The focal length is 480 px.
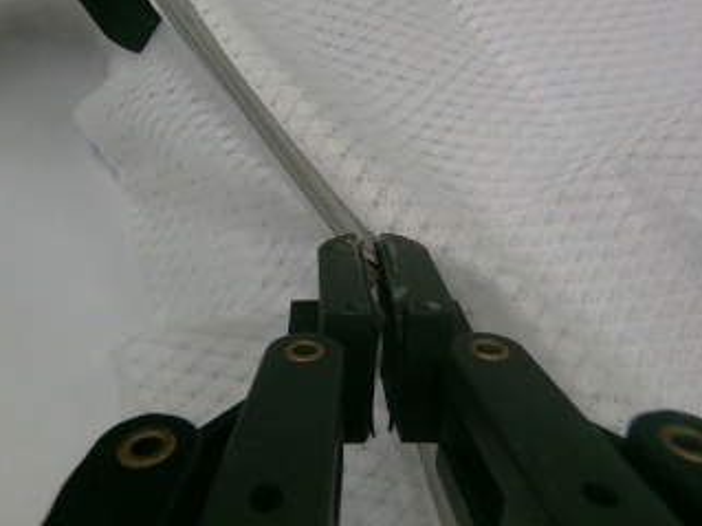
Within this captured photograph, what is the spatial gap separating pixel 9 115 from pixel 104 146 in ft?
0.28

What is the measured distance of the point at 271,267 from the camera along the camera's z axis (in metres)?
0.14

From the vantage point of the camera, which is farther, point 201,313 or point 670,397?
point 201,313

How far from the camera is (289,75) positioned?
0.460ft

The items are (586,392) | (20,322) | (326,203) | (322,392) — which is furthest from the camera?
(20,322)

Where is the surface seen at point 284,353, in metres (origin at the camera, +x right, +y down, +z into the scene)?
(-0.010, 0.013, 0.070)

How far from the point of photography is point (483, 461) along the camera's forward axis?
64 mm

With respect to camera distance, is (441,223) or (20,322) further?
(20,322)

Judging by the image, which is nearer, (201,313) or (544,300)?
(544,300)

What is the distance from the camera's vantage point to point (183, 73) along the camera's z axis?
6.55 inches

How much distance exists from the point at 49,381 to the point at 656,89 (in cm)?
22.5

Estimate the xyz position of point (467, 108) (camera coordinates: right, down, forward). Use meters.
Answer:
(0.042, -0.055, 0.172)

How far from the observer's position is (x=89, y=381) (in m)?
0.15

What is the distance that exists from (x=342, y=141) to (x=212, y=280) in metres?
0.06

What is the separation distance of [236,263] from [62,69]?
17.9 centimetres

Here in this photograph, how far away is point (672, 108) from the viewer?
0.15m

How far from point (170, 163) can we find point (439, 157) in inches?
3.73

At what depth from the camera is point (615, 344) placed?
0.409 ft

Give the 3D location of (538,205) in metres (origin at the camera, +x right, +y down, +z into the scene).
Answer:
(0.057, -0.017, 0.147)

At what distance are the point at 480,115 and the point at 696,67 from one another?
2.76 inches

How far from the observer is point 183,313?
0.15 metres

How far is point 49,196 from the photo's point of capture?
0.20m

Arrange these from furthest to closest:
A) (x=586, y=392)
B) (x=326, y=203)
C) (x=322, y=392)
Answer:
(x=326, y=203) > (x=586, y=392) > (x=322, y=392)
